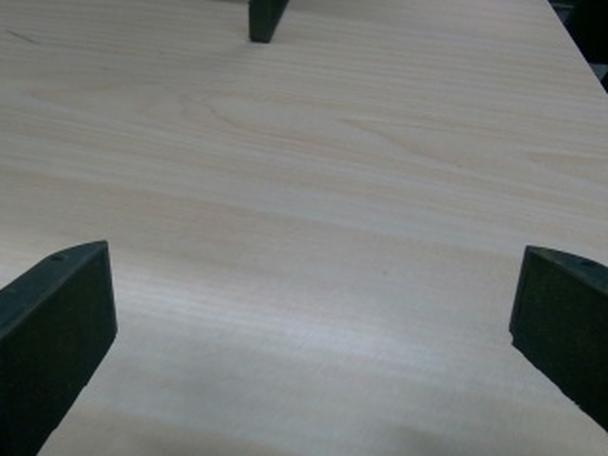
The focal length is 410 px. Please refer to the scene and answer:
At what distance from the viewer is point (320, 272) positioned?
0.18 m

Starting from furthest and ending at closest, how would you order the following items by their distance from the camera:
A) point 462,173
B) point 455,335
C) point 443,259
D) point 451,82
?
point 451,82 > point 462,173 > point 443,259 > point 455,335

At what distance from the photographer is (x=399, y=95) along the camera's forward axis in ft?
0.95

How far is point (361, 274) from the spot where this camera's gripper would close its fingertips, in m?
0.08

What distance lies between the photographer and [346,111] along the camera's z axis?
0.27m

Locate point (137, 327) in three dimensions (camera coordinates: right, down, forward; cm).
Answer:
(-6.5, 3.9, 15.8)

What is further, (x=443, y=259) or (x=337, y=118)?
(x=337, y=118)

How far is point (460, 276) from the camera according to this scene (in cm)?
19.1

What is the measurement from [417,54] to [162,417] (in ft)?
1.03

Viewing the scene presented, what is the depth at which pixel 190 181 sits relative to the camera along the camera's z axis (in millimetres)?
215

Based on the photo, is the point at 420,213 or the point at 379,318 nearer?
the point at 379,318

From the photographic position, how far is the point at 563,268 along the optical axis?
0.279ft

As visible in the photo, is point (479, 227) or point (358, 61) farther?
point (358, 61)

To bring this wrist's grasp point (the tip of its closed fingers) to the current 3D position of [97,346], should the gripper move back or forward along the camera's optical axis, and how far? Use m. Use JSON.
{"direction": "back", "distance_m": 0.032}

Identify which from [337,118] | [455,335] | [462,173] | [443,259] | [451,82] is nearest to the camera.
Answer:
[455,335]

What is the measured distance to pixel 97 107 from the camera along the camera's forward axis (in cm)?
25.3

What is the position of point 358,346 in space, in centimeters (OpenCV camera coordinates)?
(2.1, 4.6, 16.2)

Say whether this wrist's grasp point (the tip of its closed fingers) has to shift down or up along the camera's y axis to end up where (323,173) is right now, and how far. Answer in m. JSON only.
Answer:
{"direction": "up", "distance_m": 0.036}

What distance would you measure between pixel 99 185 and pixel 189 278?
3.11 inches

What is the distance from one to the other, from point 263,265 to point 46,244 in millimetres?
100

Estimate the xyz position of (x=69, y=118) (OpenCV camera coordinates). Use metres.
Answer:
(-0.144, -0.067, 0.243)

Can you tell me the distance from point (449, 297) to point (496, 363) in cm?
3.1

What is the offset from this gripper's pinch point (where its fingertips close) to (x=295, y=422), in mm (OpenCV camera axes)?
(-3, 60, 28)

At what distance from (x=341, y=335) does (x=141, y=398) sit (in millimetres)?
77

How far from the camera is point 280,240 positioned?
19.4 cm

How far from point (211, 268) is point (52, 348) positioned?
0.11 meters

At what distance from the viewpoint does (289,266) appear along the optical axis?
0.18 m
